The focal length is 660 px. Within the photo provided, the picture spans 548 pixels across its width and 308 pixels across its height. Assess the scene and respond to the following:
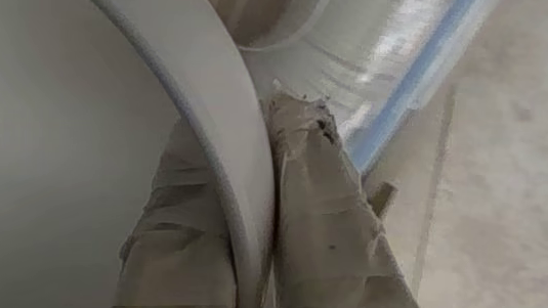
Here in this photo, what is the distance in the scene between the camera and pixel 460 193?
691 mm

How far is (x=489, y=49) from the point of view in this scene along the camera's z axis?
2.089ft

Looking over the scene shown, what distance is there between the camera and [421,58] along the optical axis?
0.35m

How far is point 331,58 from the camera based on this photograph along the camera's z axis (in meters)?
0.39

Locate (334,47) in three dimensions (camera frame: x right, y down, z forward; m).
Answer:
(0.033, -0.061, 0.387)

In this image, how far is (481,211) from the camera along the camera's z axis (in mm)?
689

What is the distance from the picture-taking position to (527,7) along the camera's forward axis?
0.61 metres

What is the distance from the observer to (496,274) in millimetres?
704

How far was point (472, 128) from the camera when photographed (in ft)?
2.18

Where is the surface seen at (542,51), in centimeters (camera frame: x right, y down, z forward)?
(23.6, -9.1, 62.2)

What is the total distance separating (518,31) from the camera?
2.043ft

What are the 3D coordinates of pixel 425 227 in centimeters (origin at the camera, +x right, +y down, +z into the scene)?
(15.5, 7.7, 71.6)
